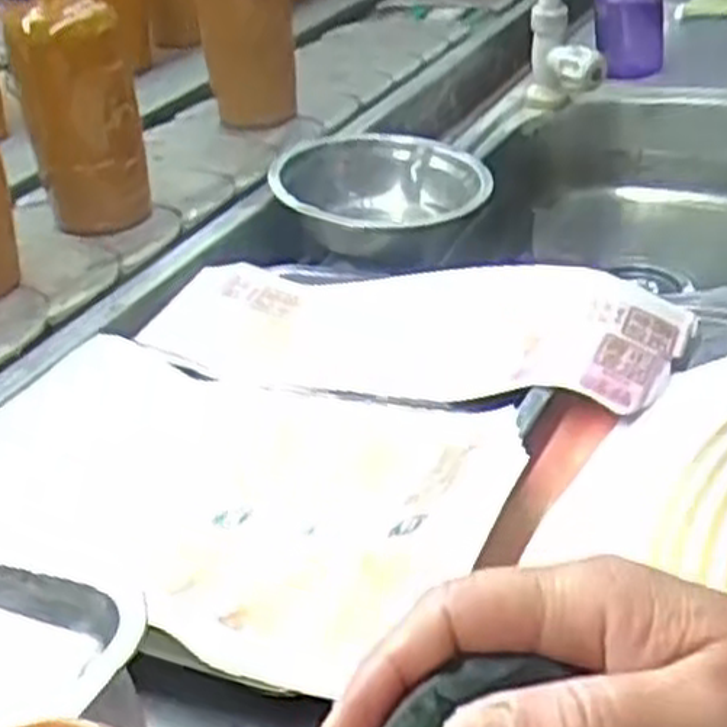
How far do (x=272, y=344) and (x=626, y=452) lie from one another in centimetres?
24.6

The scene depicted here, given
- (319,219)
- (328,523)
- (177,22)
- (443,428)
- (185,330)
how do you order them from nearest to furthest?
(328,523) < (443,428) < (185,330) < (319,219) < (177,22)

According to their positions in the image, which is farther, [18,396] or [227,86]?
[227,86]

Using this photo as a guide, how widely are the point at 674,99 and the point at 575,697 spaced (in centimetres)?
98.7

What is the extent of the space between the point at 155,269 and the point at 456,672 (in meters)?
0.576

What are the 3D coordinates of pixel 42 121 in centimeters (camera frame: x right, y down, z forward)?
(-24.6, -18.6, 83.1)

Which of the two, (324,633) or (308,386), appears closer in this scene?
(324,633)

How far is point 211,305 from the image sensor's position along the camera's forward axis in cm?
74.1

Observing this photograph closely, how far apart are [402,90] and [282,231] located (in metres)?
0.396

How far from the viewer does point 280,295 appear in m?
0.744

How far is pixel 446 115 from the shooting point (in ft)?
3.819

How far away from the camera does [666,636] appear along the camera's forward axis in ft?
0.756

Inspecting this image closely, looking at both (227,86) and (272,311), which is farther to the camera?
(227,86)

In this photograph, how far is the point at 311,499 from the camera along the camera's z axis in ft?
1.758

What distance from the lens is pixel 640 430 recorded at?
0.555 meters

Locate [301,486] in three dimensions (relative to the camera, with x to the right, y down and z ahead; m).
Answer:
(-0.032, 0.064, 0.552)

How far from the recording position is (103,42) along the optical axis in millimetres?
840

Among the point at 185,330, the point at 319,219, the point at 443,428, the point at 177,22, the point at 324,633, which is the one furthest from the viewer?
the point at 177,22

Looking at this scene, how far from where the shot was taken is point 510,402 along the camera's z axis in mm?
579

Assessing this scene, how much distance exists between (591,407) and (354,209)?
35.8 cm

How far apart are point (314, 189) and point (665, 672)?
2.204ft

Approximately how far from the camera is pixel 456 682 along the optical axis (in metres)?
0.238

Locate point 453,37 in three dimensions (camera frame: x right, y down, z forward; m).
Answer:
(0.116, -0.421, 1.373)
